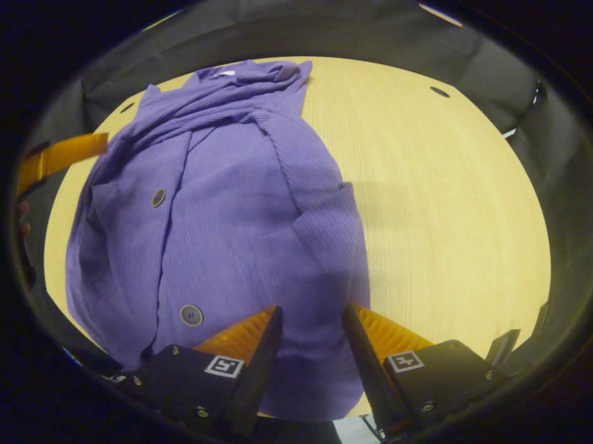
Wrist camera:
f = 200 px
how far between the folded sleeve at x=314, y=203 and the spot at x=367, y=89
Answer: Approximately 11.4 inches.
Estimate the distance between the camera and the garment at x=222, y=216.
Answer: The garment at x=222, y=216 sits about 6.3 inches away.
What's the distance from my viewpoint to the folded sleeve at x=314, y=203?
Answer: Around 5.7 inches.
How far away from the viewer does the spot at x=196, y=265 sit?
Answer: The spot at x=196, y=265 sits about 5.7 inches away.
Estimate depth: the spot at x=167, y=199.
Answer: About 6.6 inches from the camera.
